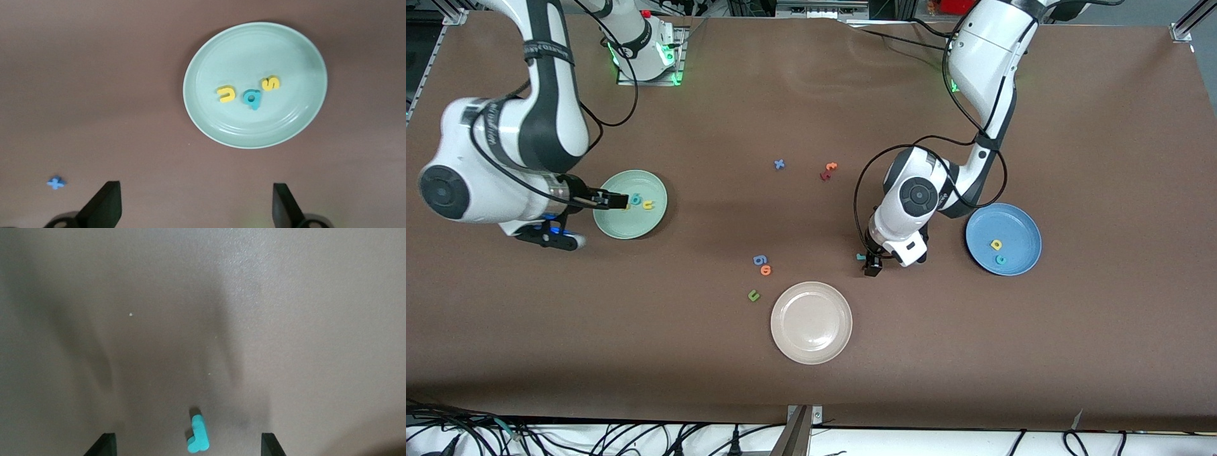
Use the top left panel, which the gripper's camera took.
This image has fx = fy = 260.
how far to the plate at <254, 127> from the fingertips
259 mm, roughly.
